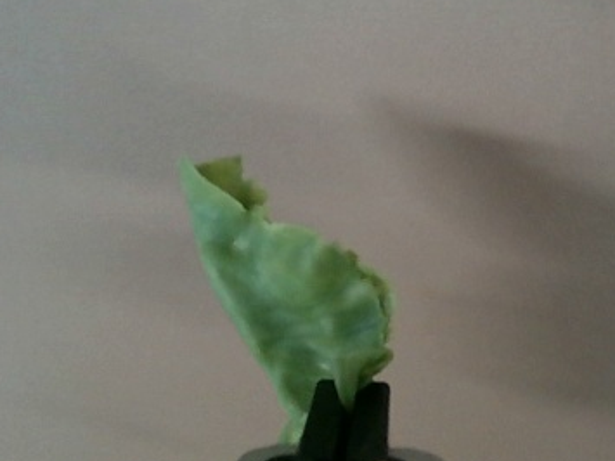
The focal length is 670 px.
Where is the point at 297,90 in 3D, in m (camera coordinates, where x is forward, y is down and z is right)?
(0.274, -0.057, -0.004)

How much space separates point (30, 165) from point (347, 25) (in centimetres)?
17.7

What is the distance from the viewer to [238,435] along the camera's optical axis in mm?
378

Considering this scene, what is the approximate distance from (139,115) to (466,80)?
14.6 cm

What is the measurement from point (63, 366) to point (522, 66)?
0.983 feet

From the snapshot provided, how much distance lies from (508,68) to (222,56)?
4.59 inches

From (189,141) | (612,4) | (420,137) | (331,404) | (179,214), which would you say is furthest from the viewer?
(179,214)

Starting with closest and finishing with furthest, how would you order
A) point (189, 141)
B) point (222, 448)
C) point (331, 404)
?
1. point (331, 404)
2. point (189, 141)
3. point (222, 448)

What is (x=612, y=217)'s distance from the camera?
0.830 feet

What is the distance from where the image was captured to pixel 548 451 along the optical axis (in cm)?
31.5

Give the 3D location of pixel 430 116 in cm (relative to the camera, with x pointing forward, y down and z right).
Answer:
(26.0, -4.5, 4.9)

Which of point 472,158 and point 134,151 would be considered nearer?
point 472,158

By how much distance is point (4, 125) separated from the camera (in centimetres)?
33.4

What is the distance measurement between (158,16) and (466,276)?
6.67 inches

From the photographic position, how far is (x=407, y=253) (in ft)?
0.955

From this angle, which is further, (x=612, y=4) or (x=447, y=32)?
(x=447, y=32)

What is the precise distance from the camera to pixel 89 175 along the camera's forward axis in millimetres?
331

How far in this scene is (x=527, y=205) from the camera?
263 mm

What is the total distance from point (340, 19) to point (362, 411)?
6.36 inches

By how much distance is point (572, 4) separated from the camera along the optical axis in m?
0.223

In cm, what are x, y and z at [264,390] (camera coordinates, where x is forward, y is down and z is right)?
(35.7, 8.2, -2.1)

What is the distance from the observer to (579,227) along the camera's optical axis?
25.9 cm

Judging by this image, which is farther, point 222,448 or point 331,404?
point 222,448
